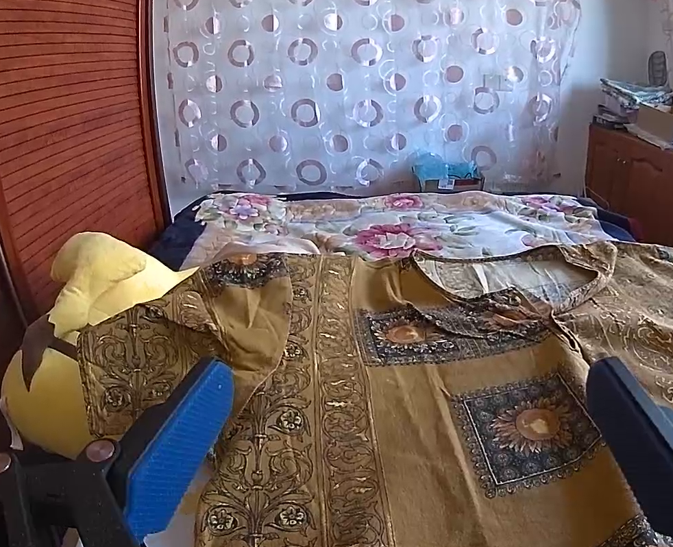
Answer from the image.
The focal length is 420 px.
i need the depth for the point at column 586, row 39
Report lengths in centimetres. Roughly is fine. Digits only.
175
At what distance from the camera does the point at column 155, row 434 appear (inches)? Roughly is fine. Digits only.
3
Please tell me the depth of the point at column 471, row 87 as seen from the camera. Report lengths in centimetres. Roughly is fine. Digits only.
193
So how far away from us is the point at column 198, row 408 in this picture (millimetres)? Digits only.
98
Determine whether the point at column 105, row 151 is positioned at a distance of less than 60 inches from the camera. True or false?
True
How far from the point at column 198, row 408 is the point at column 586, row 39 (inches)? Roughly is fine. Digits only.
99
